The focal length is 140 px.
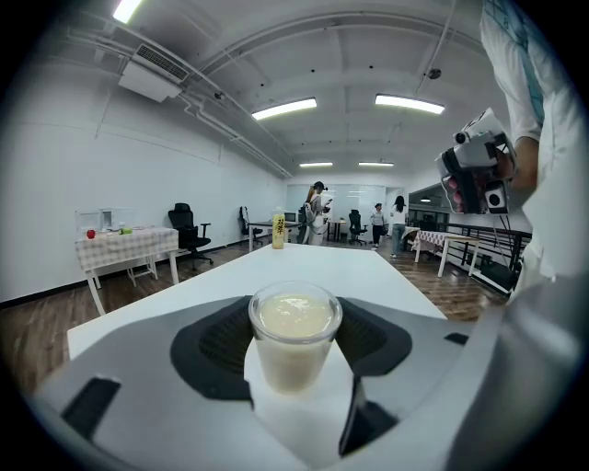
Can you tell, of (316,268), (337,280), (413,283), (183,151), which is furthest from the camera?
(183,151)

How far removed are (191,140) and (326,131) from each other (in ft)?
12.330

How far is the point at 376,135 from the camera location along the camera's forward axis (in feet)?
11.787

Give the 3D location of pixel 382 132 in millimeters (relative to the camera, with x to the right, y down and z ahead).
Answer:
(2750, -3135, 3360)

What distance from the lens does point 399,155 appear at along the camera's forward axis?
451.4 cm

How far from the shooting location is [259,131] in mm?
3605

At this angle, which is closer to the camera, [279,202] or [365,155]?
[365,155]

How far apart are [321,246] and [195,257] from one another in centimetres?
240.6

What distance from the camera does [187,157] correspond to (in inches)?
84.70

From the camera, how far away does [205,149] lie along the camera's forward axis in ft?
8.240

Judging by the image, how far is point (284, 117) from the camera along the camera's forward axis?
316.3 cm

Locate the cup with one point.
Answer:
(294,336)

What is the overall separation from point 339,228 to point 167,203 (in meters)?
5.359

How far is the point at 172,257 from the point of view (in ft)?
4.082

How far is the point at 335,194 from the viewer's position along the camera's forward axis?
218.06 inches

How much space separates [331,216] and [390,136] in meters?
3.669

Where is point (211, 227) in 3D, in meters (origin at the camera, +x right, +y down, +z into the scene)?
(-1.956, -0.123, 2.990)
